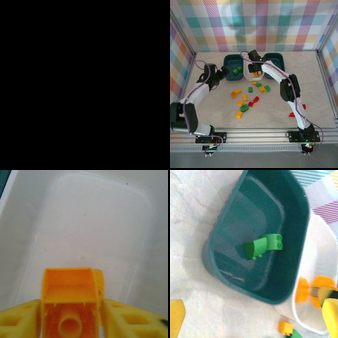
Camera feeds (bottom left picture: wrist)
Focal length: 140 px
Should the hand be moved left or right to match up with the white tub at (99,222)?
Right
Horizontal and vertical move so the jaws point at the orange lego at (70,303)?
Left: 0.0 inches; up: 0.5 inches
